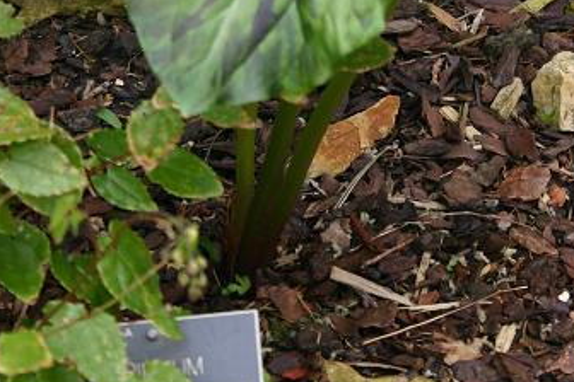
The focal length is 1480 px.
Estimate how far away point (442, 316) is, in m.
2.44
